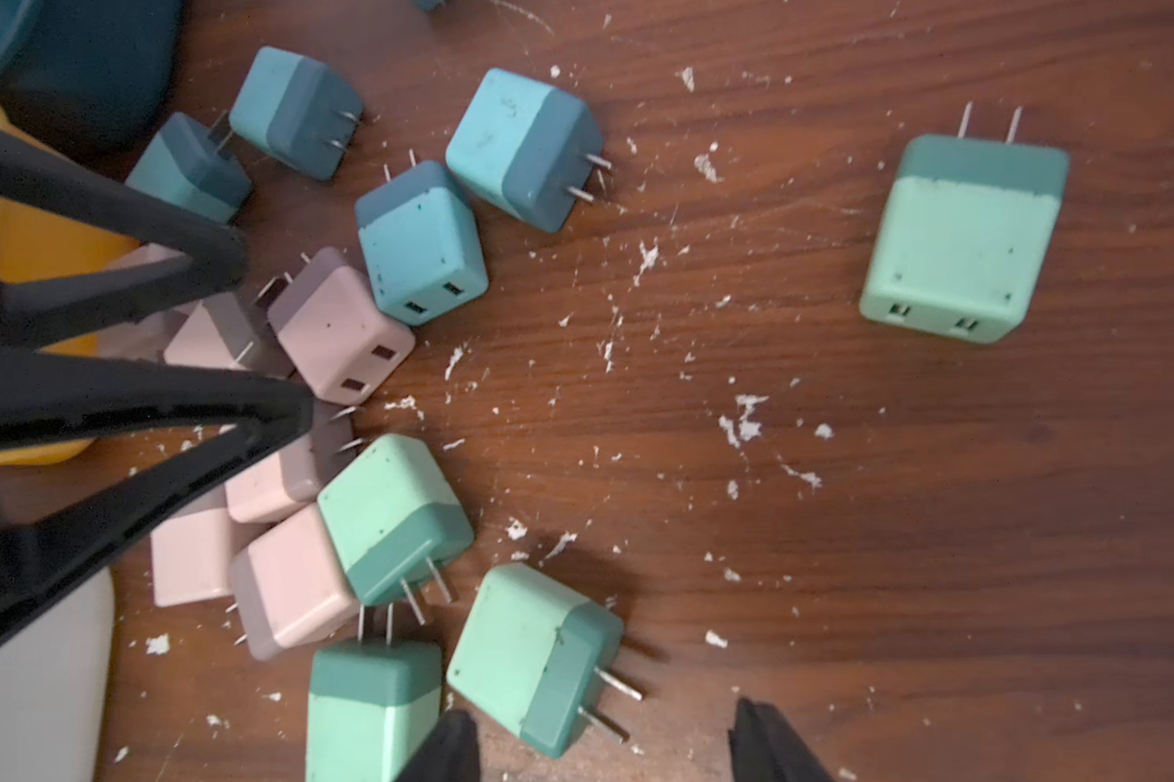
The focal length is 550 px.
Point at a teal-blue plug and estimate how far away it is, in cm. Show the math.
Pixel: (419, 239)
Edges: (365, 257), (476, 230)
Size in the image = sqrt((476 - 365)^2 + (257 - 230)^2) = 114 px
Real size: about 4.8 cm
Depth = focal length * real size / size in the image = 550 * 4.8 / 114 = 23.2 cm
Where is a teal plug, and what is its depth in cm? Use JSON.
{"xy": [972, 209], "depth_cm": 16.0}
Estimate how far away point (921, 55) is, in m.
0.200
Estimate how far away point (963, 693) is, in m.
0.161
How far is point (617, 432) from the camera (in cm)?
21.0
